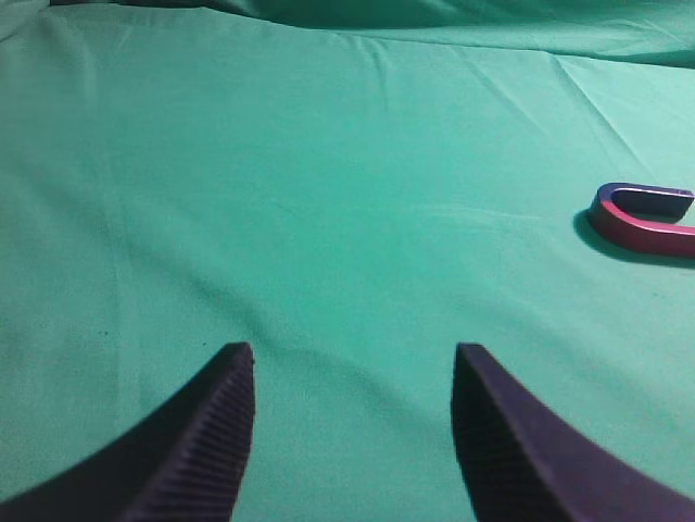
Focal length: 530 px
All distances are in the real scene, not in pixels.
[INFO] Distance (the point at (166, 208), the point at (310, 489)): 188 mm.
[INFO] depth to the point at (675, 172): 411 mm.
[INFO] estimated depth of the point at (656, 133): 455 mm.
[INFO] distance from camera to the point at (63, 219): 302 mm.
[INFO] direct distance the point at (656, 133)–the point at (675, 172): 60 mm.
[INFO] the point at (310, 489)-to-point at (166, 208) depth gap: 118 mm.
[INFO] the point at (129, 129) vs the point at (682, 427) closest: The point at (682, 427).
